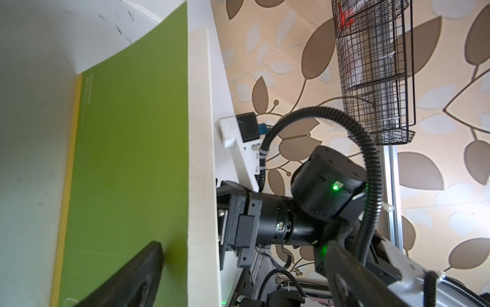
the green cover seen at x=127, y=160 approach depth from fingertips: 4.4 cm
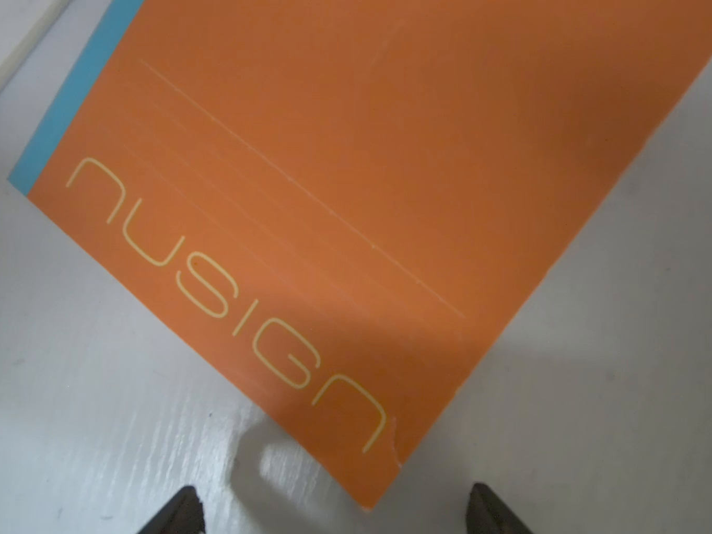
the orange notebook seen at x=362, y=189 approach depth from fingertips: 4.2 cm
